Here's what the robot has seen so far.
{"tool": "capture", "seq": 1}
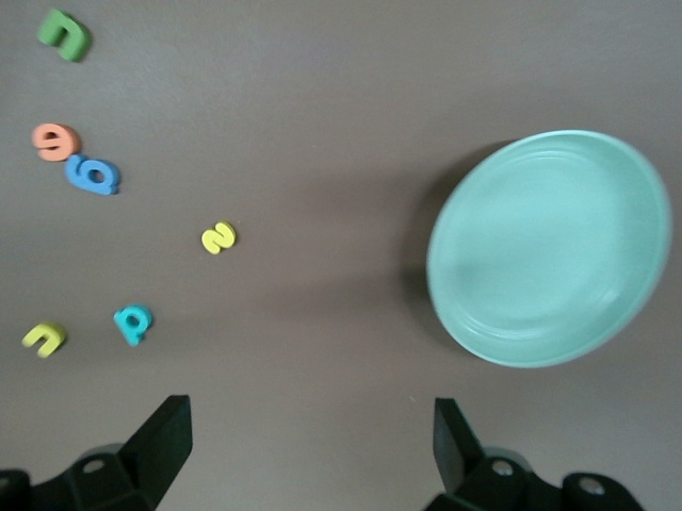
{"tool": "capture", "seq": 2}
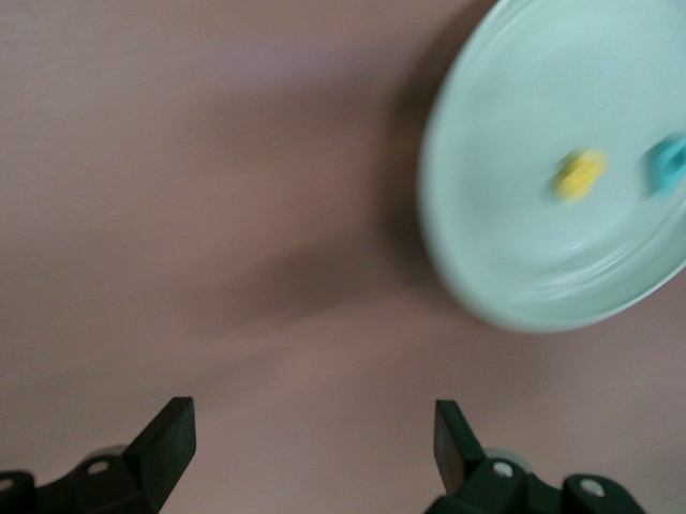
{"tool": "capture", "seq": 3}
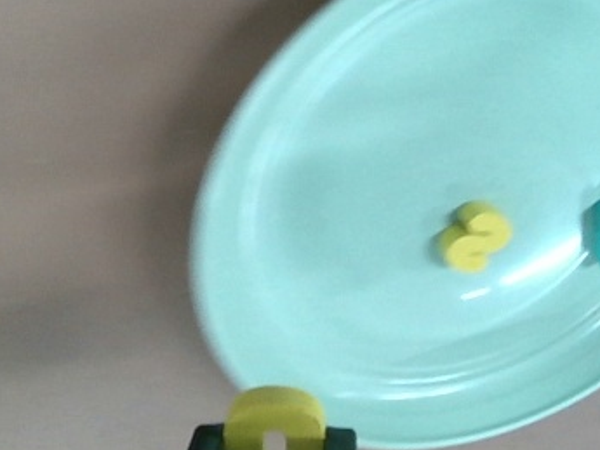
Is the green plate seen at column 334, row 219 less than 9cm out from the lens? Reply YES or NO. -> NO
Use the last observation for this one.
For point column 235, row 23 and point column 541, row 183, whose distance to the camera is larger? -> point column 541, row 183
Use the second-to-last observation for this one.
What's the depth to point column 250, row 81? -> approximately 18.5cm
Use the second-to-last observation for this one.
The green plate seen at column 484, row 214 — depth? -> approximately 22.6cm
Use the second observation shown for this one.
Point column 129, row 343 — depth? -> approximately 22.4cm
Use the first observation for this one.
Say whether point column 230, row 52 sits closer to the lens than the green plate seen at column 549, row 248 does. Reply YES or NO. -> YES
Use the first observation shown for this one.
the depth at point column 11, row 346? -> approximately 34.5cm
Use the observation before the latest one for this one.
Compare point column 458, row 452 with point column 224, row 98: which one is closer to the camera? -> point column 458, row 452
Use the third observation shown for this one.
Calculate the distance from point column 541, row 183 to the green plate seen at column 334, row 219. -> approximately 7.5cm
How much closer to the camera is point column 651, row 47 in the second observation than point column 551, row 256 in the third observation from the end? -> 14.1cm
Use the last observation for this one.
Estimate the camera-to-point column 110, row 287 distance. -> approximately 22.5cm
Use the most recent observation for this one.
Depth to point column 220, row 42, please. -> approximately 18.7cm
